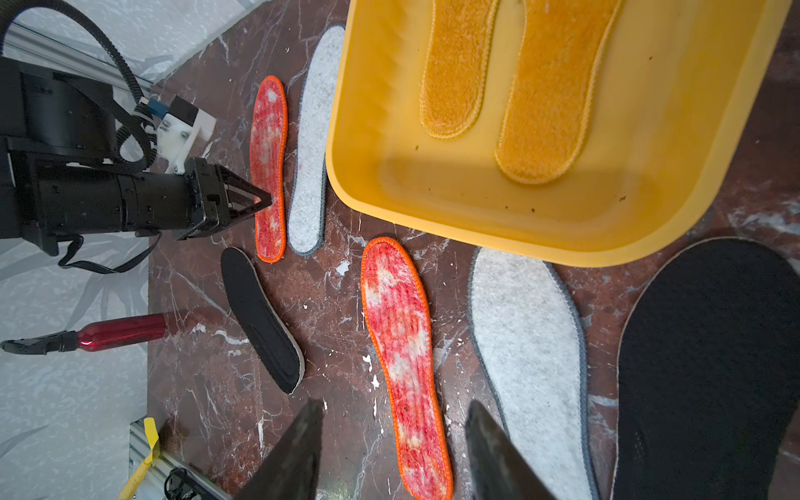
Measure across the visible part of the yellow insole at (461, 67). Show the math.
Physical span ≈ 5.6 cm
Opposite edges: (425, 63), (486, 71)
Span in pixels = √((486 − 425)² + (71 − 63)²) = 62 px
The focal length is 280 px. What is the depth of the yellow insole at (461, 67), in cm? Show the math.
Depth = focal length × physical span ÷ span in pixels = 280 × 5.6 ÷ 62 = 25.3 cm
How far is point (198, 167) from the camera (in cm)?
29.8
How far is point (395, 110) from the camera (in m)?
0.285
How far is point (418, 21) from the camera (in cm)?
27.5
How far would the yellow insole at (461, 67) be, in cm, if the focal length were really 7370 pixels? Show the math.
Depth = focal length × physical span ÷ span in pixels = 7370 × 5.6 ÷ 62 = 665.7 cm
